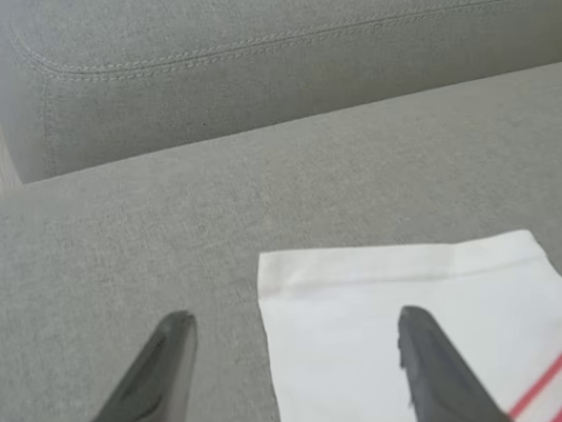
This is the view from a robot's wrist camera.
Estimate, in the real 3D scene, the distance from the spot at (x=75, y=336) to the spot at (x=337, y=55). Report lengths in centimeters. 32.5 cm
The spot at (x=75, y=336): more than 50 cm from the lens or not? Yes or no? no
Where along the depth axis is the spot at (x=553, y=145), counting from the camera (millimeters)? 302 mm
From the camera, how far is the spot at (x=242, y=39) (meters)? 0.424 m
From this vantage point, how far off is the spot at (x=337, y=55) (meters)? 0.449 m
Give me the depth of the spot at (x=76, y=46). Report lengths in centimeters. 40.5 cm
